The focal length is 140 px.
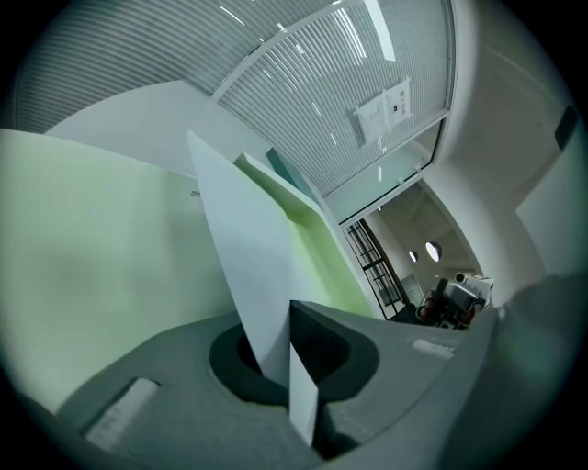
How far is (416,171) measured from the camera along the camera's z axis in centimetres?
144.4

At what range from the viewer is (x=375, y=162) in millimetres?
1006

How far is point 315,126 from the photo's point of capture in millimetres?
636

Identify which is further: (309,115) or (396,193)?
(396,193)

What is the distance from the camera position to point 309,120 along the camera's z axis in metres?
0.599

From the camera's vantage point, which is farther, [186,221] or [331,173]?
[331,173]

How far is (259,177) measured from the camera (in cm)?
16.7

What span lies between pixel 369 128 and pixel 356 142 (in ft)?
0.416

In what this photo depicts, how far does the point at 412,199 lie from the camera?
347.9cm

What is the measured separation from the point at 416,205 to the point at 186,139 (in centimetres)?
513.7

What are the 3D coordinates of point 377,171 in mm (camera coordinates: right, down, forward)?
(845, -639, 1212)

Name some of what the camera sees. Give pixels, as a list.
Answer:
- sheet (249,256)
- folder (92,239)

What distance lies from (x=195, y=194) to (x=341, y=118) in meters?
0.875

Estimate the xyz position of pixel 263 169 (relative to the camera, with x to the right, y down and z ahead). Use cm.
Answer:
(-3.8, -8.1, 16.3)

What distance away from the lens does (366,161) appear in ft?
3.185

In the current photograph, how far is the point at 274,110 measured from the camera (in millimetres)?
505

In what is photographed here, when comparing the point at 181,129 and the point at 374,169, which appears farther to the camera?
the point at 374,169

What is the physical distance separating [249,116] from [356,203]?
1.526 metres
